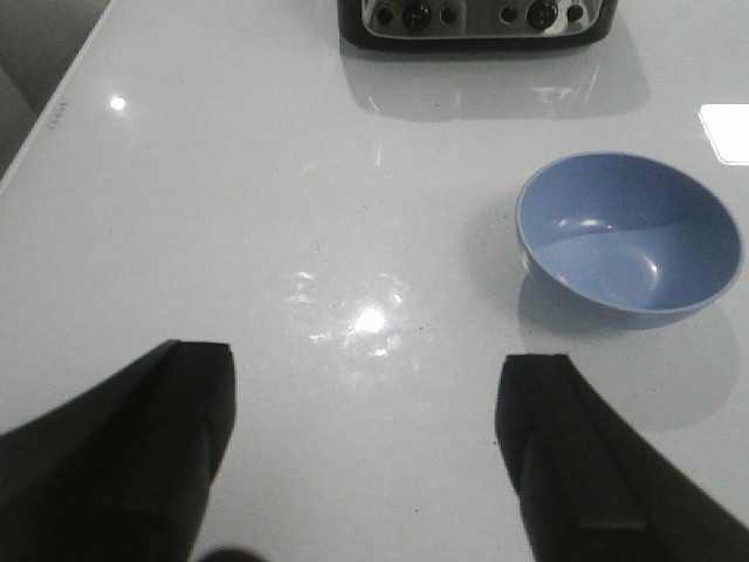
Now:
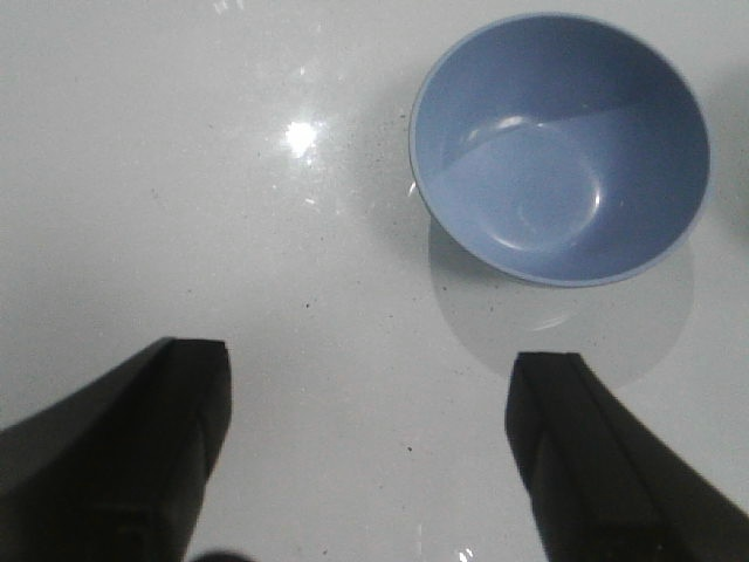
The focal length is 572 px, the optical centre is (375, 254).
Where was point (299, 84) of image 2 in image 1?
[429, 189]
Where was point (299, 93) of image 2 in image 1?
[429, 194]
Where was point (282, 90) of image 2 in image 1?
[417, 191]
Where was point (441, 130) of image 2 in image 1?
[535, 220]
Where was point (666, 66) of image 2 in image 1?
[705, 190]
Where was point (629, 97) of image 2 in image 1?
[678, 214]
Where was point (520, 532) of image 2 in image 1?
hidden
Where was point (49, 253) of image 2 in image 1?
[237, 270]
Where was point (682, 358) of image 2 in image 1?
[728, 412]
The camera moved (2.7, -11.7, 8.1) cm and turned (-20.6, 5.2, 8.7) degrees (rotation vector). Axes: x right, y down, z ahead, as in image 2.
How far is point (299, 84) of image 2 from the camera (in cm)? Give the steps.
Same point in image 1: (429, 189)
Lens distortion: small
With the camera's turn undone = (429, 189) rotated by (20.6, -5.2, -8.7) degrees = (351, -42)
Disparity in y = -42 - 84 = -126 px
Pixels from centre = -42 - 254 = -296 px
Depth = (focal length * move down - pixels from centre * move ahead) / disparity = (572 * (-11.7) - (-296) * 8.1) / (-126) = (-6692.4 - (-2397.6)) / (-126) = -4294.8 / (-126) = 34.1 cm
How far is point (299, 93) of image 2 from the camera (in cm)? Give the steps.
Same point in image 1: (429, 194)
Lens distortion: small
With the camera's turn undone = (429, 194) rotated by (20.6, -5.2, -8.7) degrees = (352, -35)
Disparity in y = -35 - 93 = -128 px
Pixels from centre = -35 - 254 = -289 px
Depth = (focal length * move down - pixels from centre * move ahead) / disparity = (572 * (-11.7) - (-289) * 8.1) / (-128) = (-6692.4 - (-2340.9)) / (-128) = -4351.5 / (-128) = 34.0 cm
